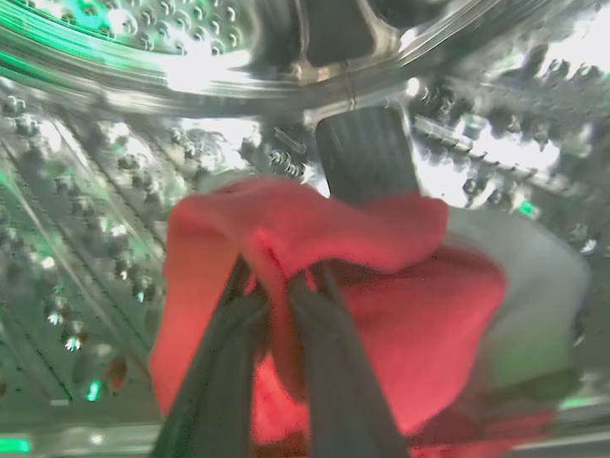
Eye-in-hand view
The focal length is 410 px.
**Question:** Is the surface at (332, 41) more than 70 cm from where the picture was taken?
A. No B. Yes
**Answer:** A

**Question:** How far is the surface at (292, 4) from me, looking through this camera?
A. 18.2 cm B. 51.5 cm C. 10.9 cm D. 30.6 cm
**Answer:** D

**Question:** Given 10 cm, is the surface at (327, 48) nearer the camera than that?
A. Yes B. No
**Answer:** B

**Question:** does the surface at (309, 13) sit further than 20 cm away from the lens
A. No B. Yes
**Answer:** B

